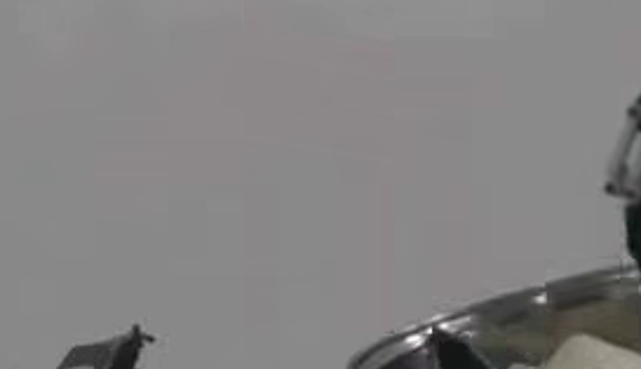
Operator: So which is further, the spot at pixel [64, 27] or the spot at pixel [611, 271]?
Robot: the spot at pixel [64, 27]
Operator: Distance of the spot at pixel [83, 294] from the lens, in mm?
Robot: roughly 570 millimetres
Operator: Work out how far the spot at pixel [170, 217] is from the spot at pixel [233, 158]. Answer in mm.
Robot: roughly 68 millimetres
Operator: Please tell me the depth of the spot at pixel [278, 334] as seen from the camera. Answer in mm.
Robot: roughly 615 millimetres
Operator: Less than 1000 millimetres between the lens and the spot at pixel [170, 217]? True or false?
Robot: true
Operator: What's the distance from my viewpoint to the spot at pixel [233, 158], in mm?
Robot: roughly 607 millimetres
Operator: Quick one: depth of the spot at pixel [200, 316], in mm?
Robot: roughly 597 millimetres
